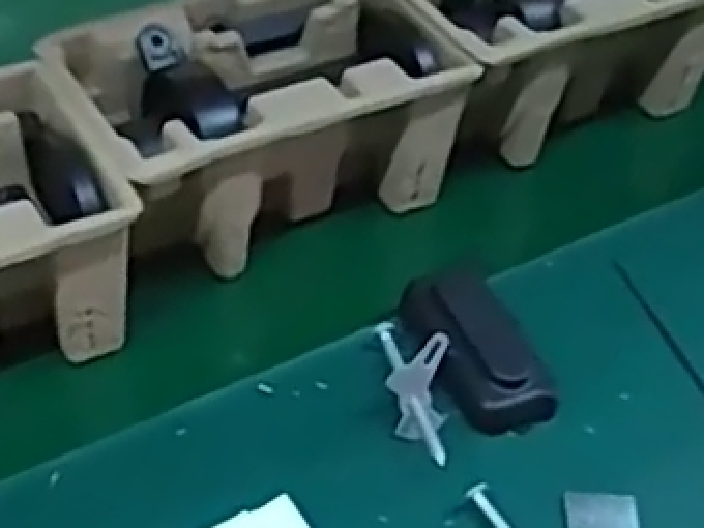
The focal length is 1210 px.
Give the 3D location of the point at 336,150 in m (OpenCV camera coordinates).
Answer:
(-0.010, -0.069, 0.736)

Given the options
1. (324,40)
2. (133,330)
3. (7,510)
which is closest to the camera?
(7,510)

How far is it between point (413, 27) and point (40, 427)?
327 millimetres

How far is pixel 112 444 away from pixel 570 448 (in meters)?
0.239

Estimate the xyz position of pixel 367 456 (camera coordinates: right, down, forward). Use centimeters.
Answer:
(0.8, 9.9, 61.7)

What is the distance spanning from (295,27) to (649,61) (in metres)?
0.250

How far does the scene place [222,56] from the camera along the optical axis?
708mm

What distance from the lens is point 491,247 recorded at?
2.571 feet

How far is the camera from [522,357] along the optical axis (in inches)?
25.45

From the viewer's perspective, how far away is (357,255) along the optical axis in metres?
0.755

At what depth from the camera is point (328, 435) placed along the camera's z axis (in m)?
0.629

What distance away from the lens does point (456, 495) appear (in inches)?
23.57

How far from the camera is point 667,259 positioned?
74.6 cm

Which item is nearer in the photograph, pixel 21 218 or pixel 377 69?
pixel 21 218

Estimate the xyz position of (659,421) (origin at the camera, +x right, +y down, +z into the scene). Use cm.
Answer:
(16.6, 8.5, 65.2)

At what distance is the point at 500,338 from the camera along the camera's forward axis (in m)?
0.652

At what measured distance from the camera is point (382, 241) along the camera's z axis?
0.763 m

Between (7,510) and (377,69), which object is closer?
(7,510)

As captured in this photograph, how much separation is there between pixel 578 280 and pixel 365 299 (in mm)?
129

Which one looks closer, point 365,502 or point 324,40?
point 365,502

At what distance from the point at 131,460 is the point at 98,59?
0.790 ft

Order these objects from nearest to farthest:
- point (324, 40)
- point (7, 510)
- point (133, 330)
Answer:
point (7, 510), point (133, 330), point (324, 40)

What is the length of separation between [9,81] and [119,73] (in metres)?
0.067
